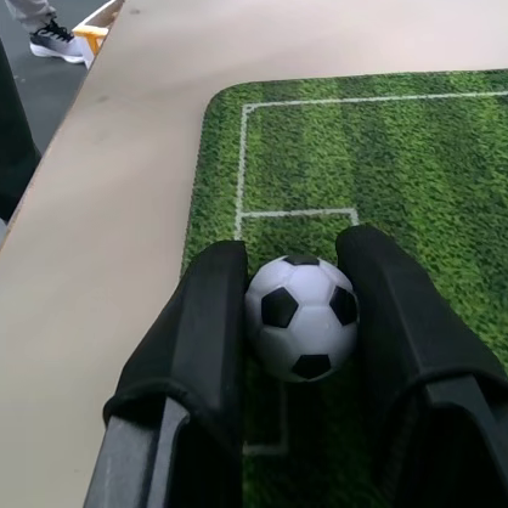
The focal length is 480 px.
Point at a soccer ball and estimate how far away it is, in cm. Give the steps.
Location: (300, 304)
Edge pixels: (301, 257), (301, 381)
Size in the image = 381 - 257 = 124 px
True size ≈ 2.0 cm
Depth = focal length × true size / size in the image = 480 × 2.0 / 124 = 7.7 cm
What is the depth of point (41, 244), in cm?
13.1
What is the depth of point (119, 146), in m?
0.156
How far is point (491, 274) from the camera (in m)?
0.109
